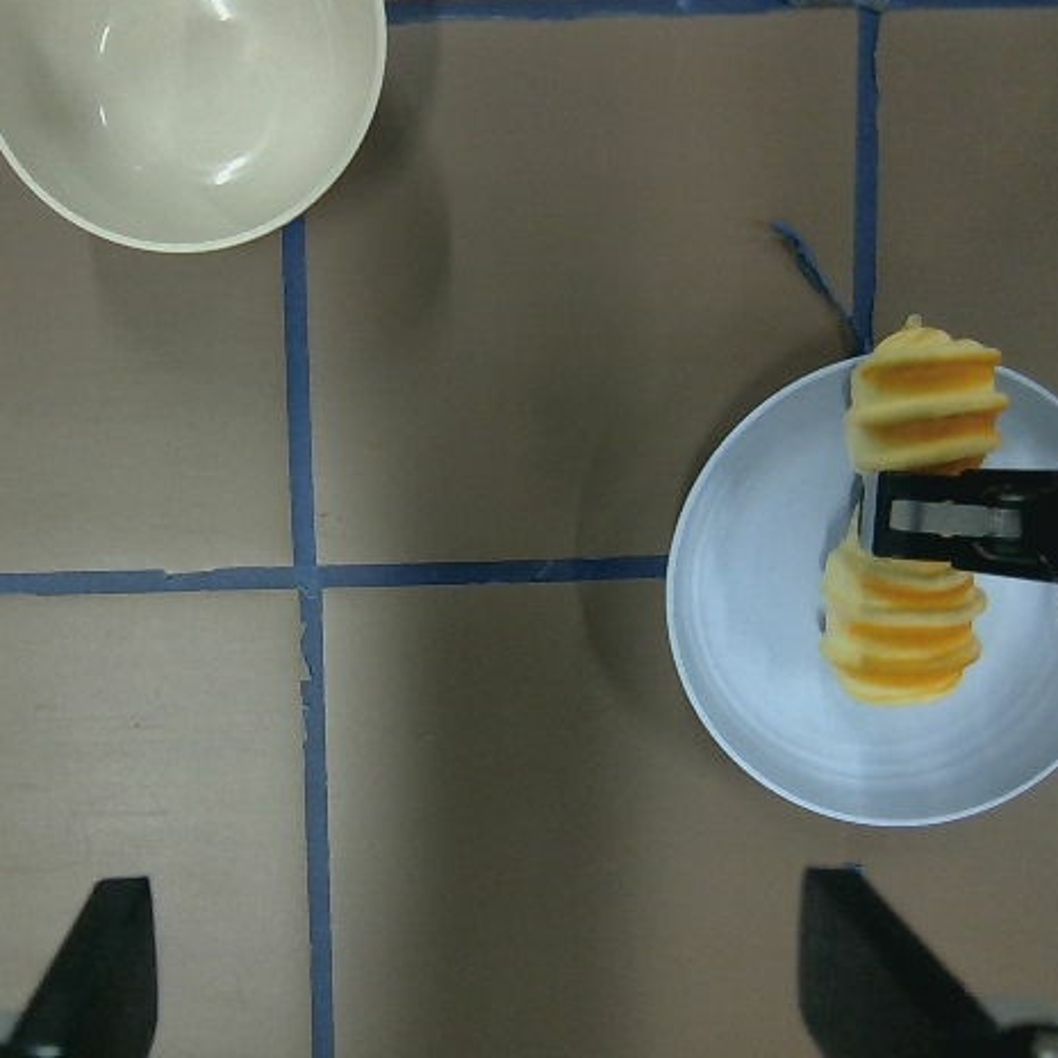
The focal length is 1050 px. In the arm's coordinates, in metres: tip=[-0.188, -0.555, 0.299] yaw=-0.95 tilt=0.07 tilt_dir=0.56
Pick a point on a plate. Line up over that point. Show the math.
Plate: at (763, 517)
Spot straight below the gripper: (420, 618)
Gap right in the picture ≈ 0.150 m
Gap up in the picture ≈ 0.041 m
Picture right, in the arm's axes = (cos(yaw), sin(yaw)) = (cos(-0.95), sin(-0.95)) = (0.582, -0.813)
Picture up, in the arm's axes = (-sin(yaw), cos(yaw)) = (0.813, 0.582)
Move = gap right × picture right + gap up × picture up = 0.150 × (0.582, -0.813) + 0.041 × (0.813, 0.582) = (0.121, -0.098) m
Target = tip + move = (-0.188, -0.555) + (0.121, -0.098) = (-0.067, -0.653) m
Length of the move = √(0.121² + (-0.098)²) = 0.156 m
Already lined up (within 0.02 m)? 0.156 ≥ 0.02, so no
